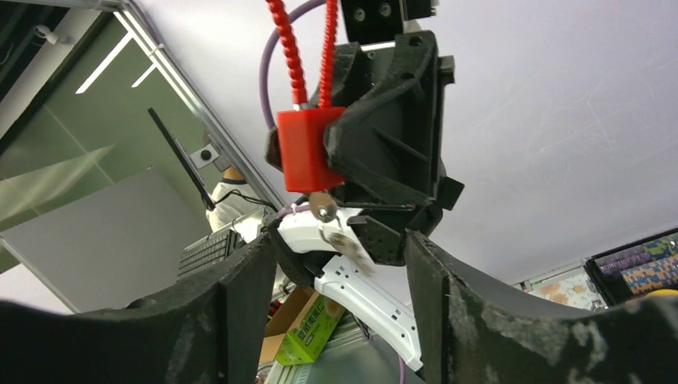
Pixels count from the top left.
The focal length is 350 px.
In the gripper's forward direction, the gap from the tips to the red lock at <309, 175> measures 0.6 cm.
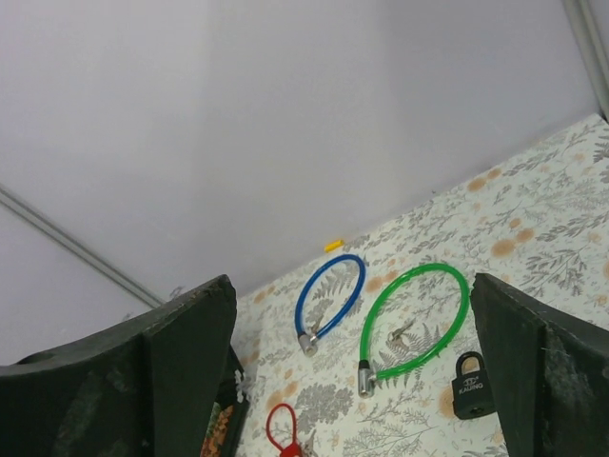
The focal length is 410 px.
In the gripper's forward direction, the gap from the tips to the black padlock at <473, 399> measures 8.6 cm.
